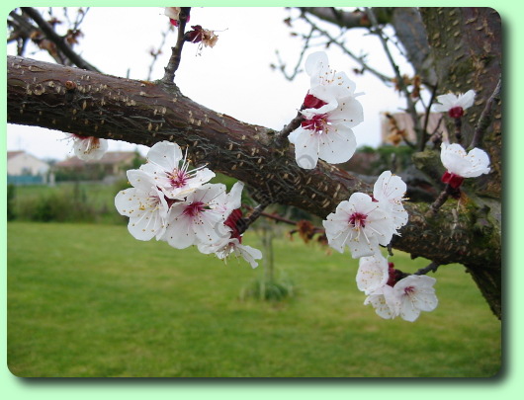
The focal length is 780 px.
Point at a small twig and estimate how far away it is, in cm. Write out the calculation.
Pixel: (396, 74)
Edge pixels: (369, 8), (421, 139)
Size in the image = sqrt((421 - 369)^2 + (139 - 8)^2) = 141 px
True size ≈ 9.1 cm
Depth = focal length * true size / size in the image = 780 * 9.1 / 141 = 50.3 cm
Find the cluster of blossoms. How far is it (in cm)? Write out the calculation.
Pixel: (365, 246)
Edge pixels: (359, 193), (406, 319)
Size in the image = sqrt((406 - 359)^2 + (319 - 193)^2) = 134 px
True size ≈ 5.6 cm
Depth = focal length * true size / size in the image = 780 * 5.6 / 134 = 32.6 cm
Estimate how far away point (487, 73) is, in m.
0.428
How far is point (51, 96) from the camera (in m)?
0.299
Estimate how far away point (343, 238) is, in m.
0.317
